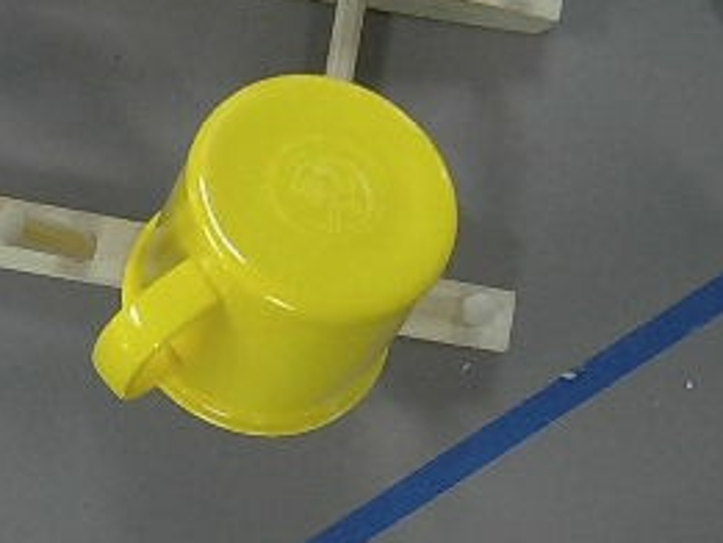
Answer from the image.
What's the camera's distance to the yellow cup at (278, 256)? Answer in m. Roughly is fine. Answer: 0.29 m
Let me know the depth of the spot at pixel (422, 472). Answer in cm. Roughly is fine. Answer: 40 cm
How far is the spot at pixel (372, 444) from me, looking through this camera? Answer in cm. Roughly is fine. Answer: 40 cm
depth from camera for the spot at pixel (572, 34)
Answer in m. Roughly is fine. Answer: 0.41 m
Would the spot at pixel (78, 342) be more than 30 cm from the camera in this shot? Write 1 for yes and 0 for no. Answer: 1
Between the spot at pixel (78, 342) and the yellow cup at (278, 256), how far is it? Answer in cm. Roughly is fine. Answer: 13 cm
